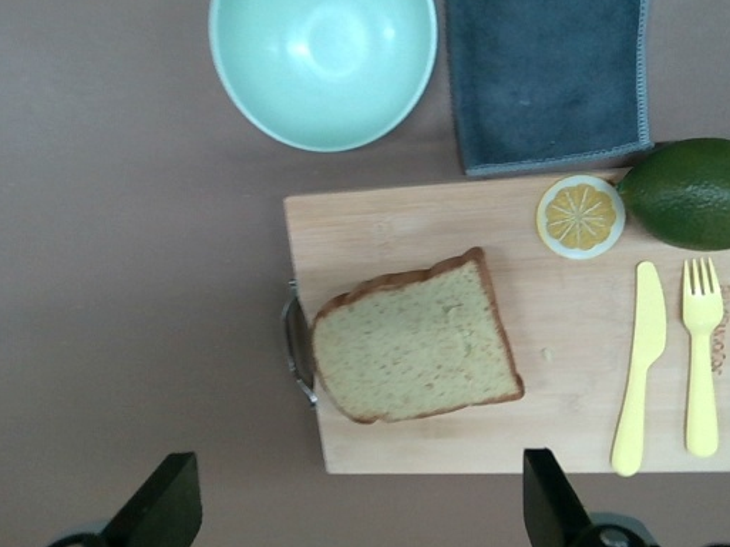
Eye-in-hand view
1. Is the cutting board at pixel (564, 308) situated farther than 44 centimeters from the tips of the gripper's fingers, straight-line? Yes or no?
No.
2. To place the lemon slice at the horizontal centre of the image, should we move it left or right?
Left.
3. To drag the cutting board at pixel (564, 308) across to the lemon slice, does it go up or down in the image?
Up.
